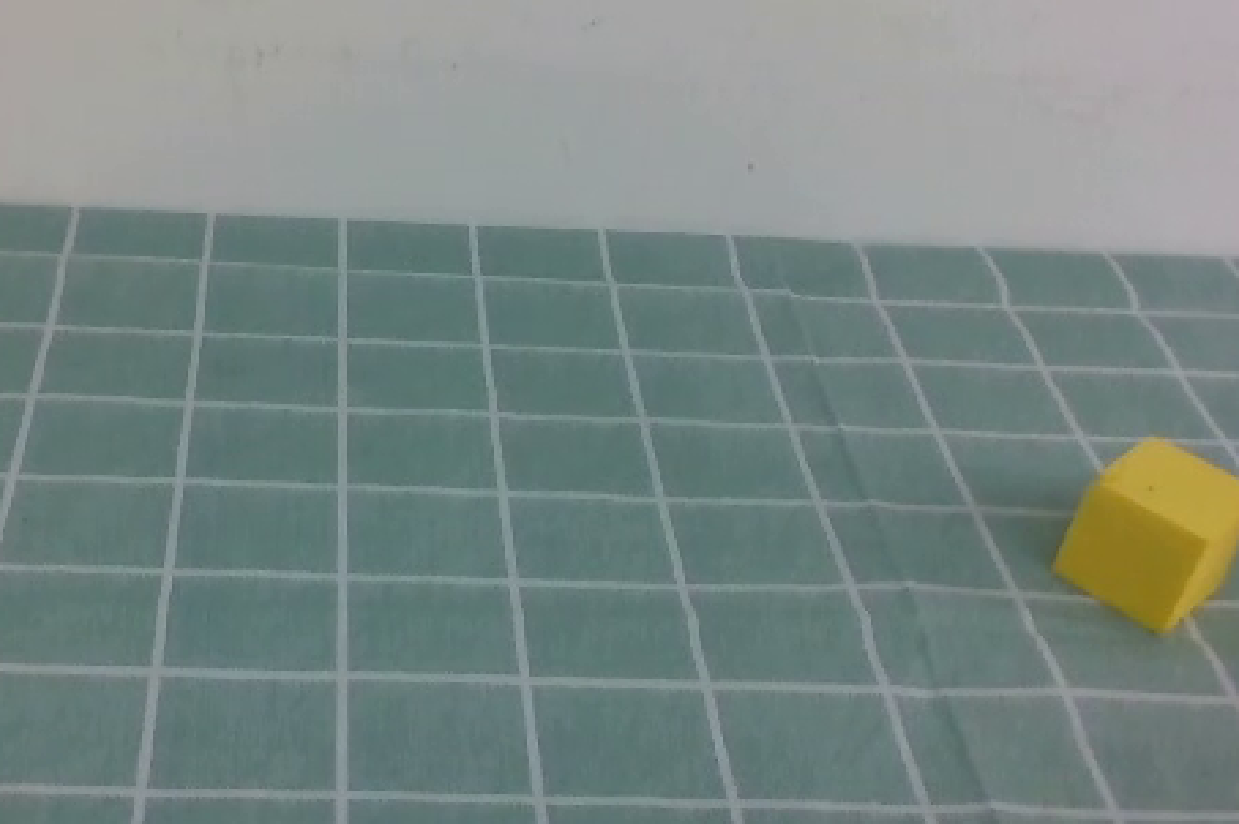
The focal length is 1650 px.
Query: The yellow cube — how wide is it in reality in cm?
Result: 4.6 centimeters.
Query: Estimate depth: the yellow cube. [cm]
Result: 46.6 centimeters.
